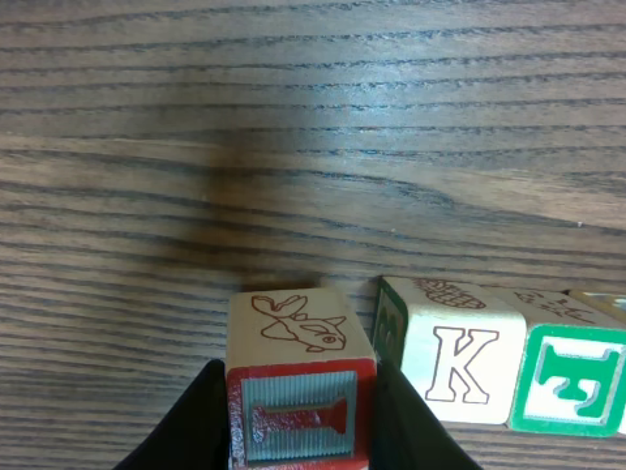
the green-bordered block near (567,380) range from camera: 11 centimeters.
distance from the spot at pixel (521,307) to the spot at pixel (324,166): 7 centimeters.
the green-bordered block near (567,380) → the spot at pixel (457,124) length: 7 centimeters.
the spot at pixel (97,362) camera distance: 13 centimeters.
the spot at pixel (521,307) depth (from camera): 11 centimeters.
distance camera to the spot at pixel (457,124): 12 centimeters.
the spot at pixel (74,418) depth: 13 centimeters.
camera depth of the spot at pixel (432,81): 12 centimeters.
